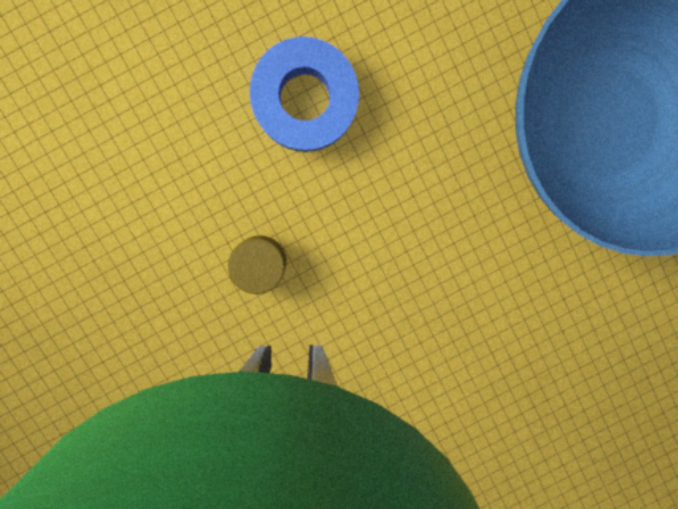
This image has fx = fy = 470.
[INFO] the bowl at x=605, y=121 depth from viewpoint: 31 centimetres
[INFO] the cylinder at x=257, y=264 depth from viewpoint: 29 centimetres
[INFO] the spot at x=517, y=244 distance from lens: 32 centimetres
